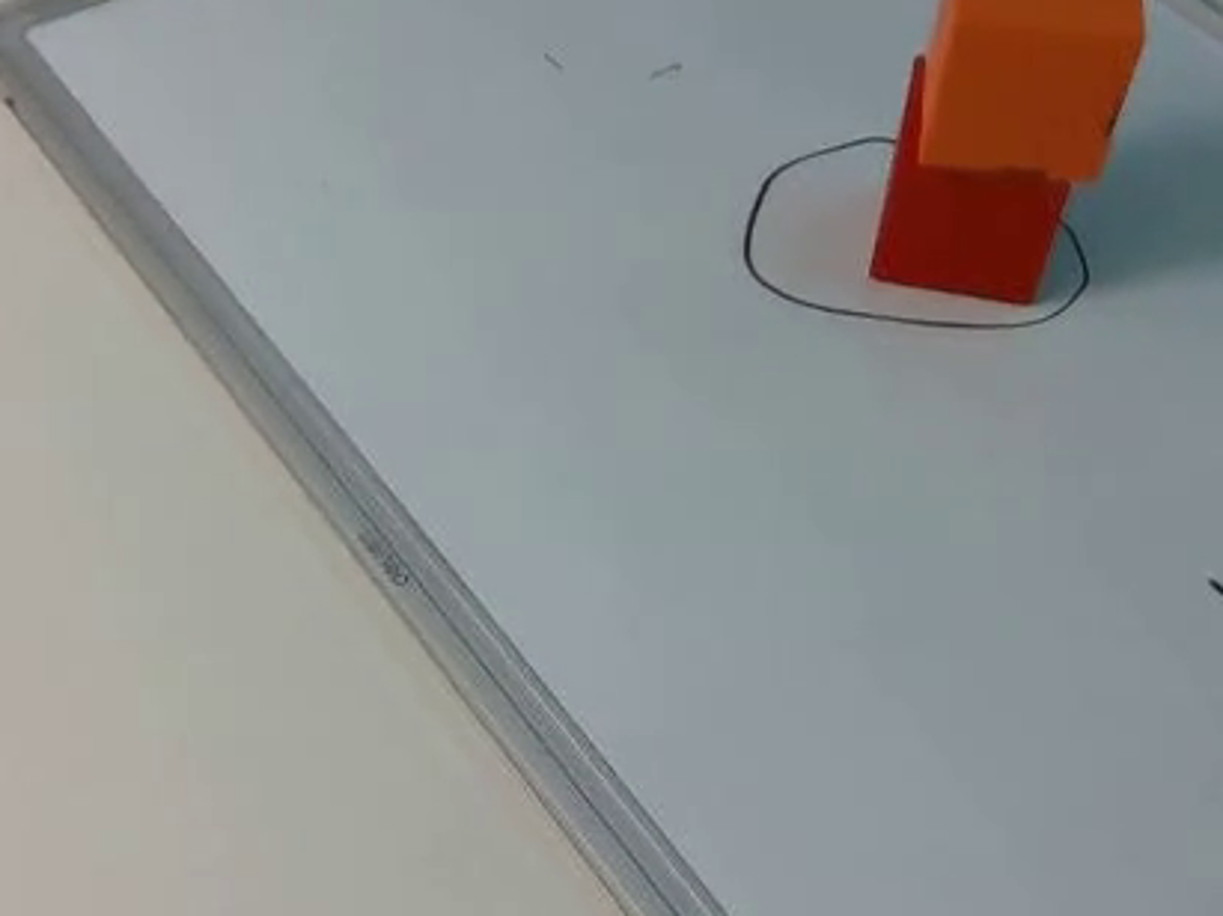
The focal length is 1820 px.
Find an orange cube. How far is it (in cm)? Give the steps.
Position in the image: (1039, 10)
Opposite edges: (933, 39), (1137, 62)
Span in pixels = sqrt((1137 - 933)^2 + (62 - 39)^2) = 205 px
Physical span ≈ 5.4 cm
Distance = focal length * physical span / span in pixels = 1820 * 5.4 / 205 = 47.9 cm
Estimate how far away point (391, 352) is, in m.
0.551
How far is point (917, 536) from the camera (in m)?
0.507
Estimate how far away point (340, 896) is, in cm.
43.6
